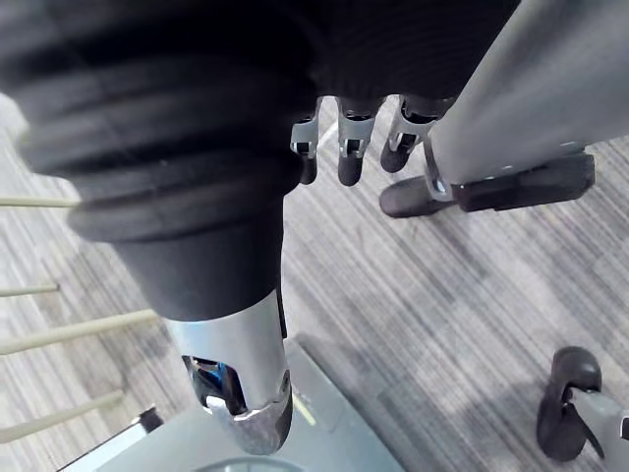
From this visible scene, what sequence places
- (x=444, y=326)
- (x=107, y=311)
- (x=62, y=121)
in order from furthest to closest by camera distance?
(x=107, y=311), (x=444, y=326), (x=62, y=121)

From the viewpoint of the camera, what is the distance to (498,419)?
0.51 m

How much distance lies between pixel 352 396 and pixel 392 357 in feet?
0.40

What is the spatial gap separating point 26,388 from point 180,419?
1.24m

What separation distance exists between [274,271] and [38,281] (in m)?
1.32

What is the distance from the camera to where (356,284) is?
1.949ft

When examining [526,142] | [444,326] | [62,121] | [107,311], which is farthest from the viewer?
[107,311]

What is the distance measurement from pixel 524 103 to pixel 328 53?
4.59 inches

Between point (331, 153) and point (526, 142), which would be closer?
point (526, 142)

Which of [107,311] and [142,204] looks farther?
[107,311]

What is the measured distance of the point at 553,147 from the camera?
0.479 feet

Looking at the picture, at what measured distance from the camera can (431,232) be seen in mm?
542

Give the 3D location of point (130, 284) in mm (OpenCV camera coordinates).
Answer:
(-491, 103, 825)

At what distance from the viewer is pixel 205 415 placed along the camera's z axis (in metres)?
0.38

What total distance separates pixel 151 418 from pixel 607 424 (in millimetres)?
936

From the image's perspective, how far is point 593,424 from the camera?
374mm

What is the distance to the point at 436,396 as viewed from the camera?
54.5 cm

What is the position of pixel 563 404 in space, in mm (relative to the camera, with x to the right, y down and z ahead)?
(390, 239, 446)

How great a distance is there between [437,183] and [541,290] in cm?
39.3

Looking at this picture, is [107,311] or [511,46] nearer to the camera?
[511,46]

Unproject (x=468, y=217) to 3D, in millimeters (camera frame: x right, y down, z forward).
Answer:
(283, -52, 522)

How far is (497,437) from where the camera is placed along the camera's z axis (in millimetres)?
512

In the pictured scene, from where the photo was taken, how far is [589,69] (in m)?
0.10
